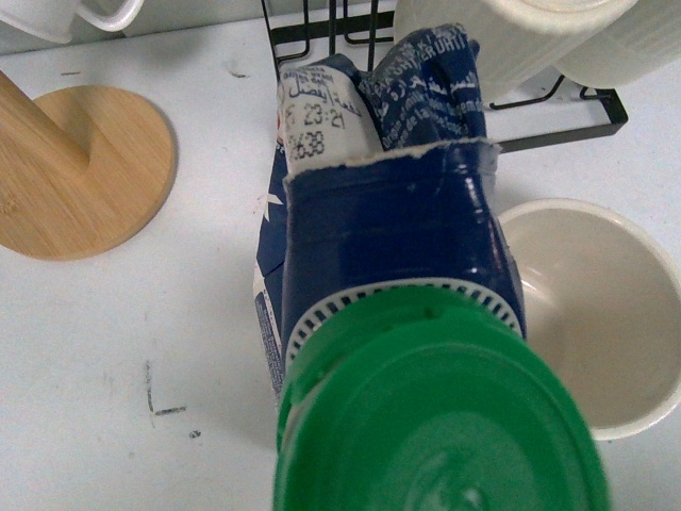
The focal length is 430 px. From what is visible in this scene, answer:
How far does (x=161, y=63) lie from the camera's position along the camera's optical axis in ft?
1.006

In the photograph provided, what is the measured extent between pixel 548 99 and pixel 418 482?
301 mm

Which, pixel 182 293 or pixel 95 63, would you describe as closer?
pixel 182 293

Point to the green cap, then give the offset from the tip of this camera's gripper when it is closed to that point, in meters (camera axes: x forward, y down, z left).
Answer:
(436,416), offset (-0.044, 0.000, -0.004)

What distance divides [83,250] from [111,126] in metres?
0.085

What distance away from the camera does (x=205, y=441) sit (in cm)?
22.0

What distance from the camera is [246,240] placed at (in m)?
0.260

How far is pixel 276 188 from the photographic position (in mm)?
113

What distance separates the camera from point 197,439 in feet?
0.723

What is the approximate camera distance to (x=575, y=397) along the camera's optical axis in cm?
19.9

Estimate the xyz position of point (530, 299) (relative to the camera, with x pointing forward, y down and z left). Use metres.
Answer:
(0.239, 0.021, -0.108)

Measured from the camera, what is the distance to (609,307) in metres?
0.199

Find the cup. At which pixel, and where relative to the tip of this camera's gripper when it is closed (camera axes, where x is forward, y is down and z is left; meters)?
(596, 309), offset (0.106, 0.002, -0.117)

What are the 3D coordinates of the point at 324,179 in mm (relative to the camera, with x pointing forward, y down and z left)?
(64, -12, 2)

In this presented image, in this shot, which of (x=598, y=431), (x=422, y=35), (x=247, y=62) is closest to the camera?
(x=422, y=35)

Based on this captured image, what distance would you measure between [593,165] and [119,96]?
1.039 ft

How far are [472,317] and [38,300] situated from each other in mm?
271

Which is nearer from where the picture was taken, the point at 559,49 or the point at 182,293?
the point at 559,49

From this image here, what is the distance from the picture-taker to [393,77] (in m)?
0.067
